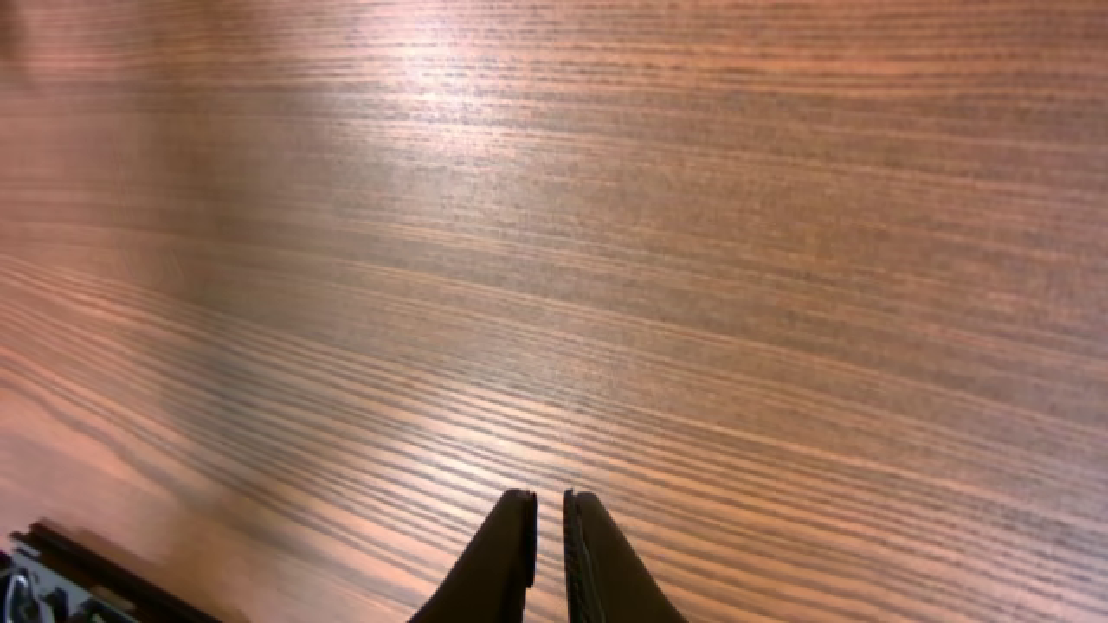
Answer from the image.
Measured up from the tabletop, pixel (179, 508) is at 0mm.
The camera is 205mm above the tabletop.
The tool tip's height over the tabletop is 128mm.
